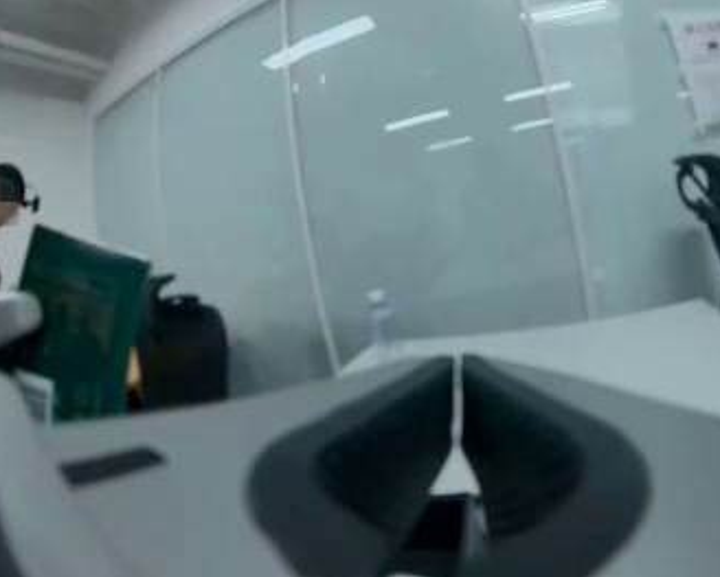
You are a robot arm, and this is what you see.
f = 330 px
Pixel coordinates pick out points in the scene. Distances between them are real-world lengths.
straight-line distance the point at x=192, y=29 to the point at x=220, y=259	146 cm
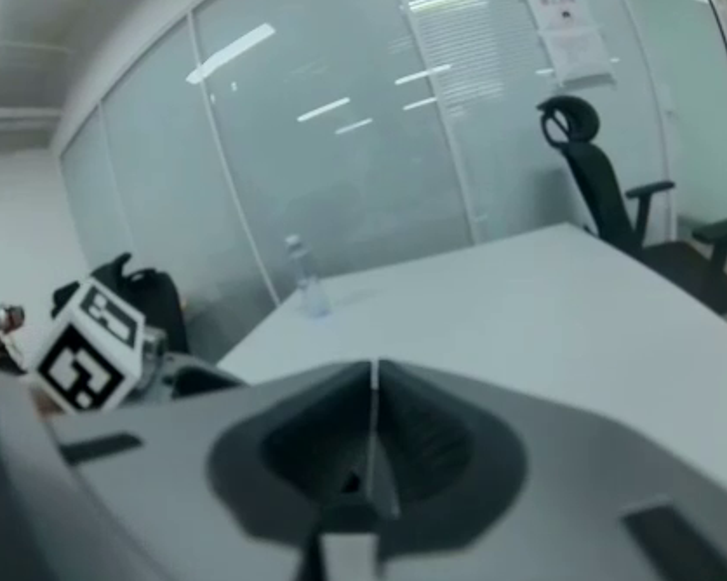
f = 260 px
straight-line distance the point at x=374, y=200 to the point at x=498, y=322	81 cm
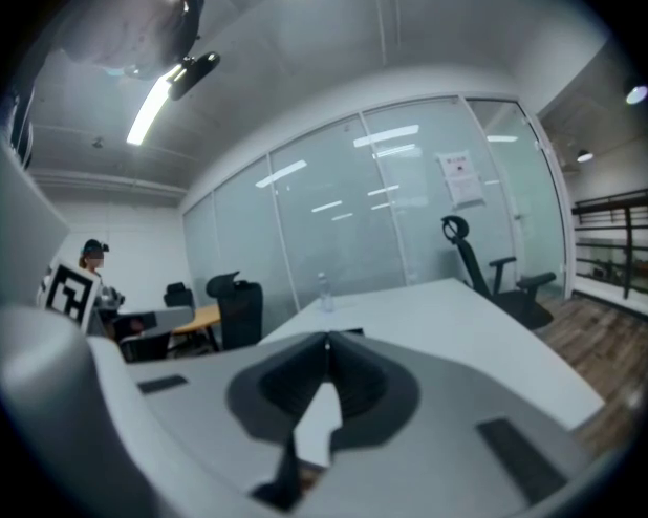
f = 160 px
straight-line distance the point at x=256, y=167 to the point at x=210, y=211	106 cm
